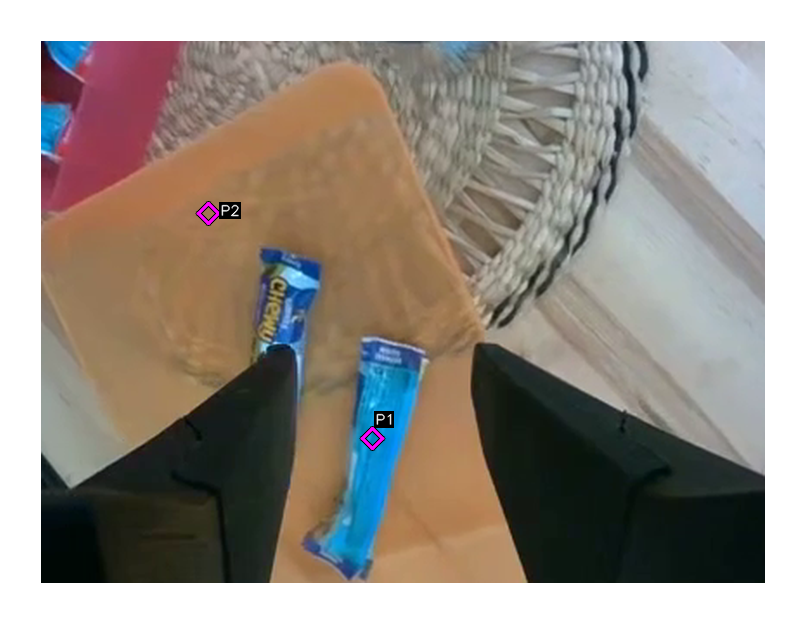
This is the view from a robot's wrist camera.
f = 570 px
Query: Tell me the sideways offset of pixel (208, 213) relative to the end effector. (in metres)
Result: 0.088 to the left
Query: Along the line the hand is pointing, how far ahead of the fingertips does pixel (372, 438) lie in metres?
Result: 0.148
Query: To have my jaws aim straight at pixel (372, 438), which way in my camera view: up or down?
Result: down
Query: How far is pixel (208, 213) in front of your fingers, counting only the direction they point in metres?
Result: 0.218
